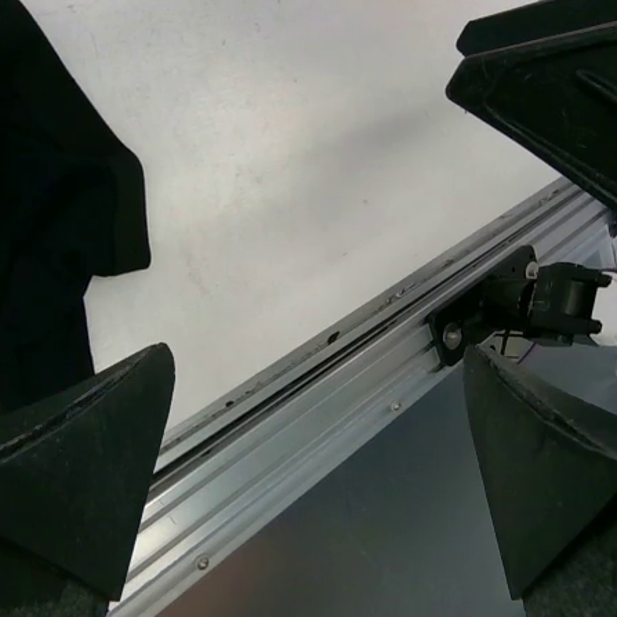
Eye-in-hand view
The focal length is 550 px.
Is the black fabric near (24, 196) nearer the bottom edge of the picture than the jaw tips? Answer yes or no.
No
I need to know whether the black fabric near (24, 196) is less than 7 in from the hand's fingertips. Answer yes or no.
No
